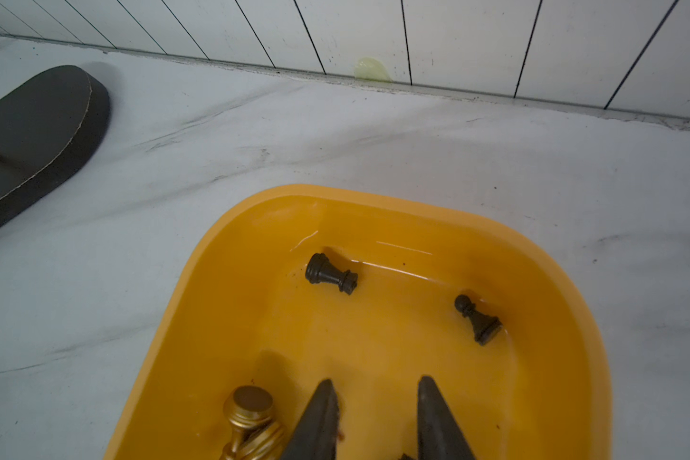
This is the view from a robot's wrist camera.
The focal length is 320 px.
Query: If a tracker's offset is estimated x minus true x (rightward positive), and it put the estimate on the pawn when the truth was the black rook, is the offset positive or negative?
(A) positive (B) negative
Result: A
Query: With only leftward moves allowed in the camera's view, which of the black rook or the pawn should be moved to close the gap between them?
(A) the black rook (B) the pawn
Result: B
